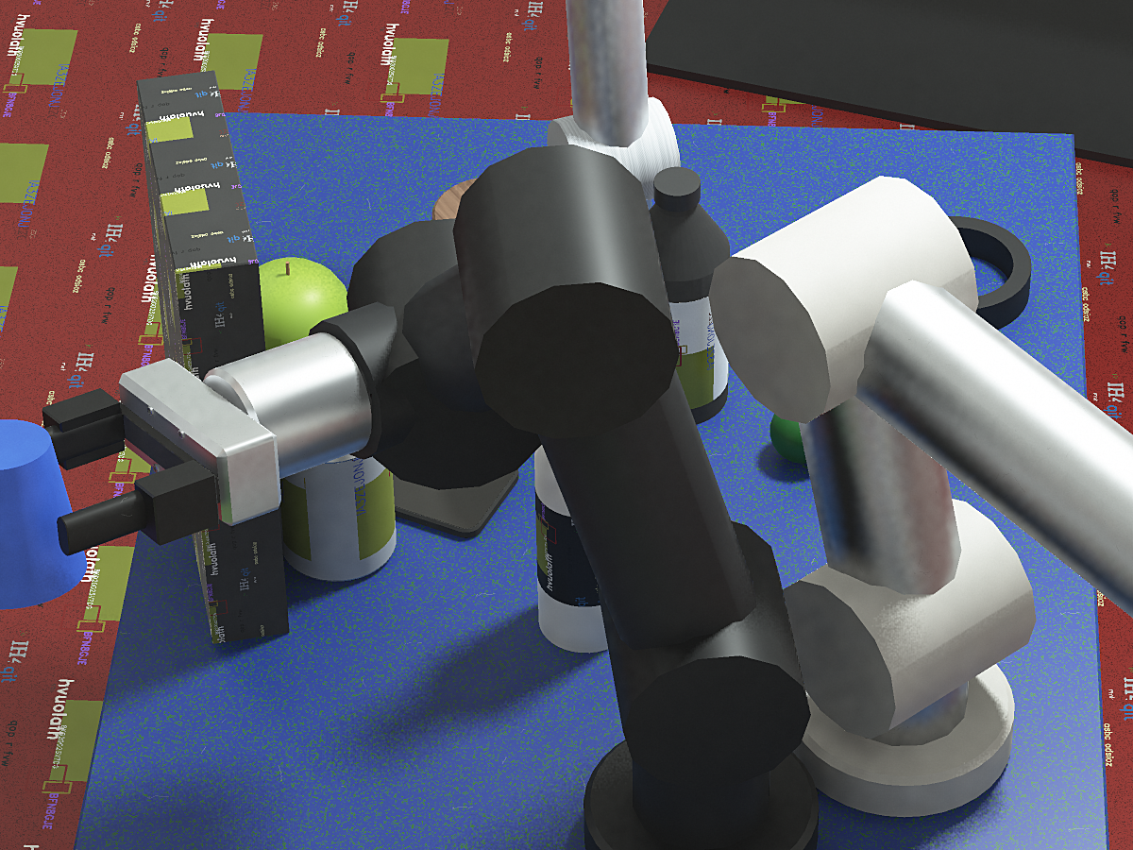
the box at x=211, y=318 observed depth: 2.39 metres
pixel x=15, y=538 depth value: 2.17 metres
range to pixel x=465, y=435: 2.30 metres
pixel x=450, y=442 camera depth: 2.30 metres
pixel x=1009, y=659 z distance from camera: 2.55 metres
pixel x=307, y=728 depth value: 2.51 metres
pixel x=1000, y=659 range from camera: 2.43 metres
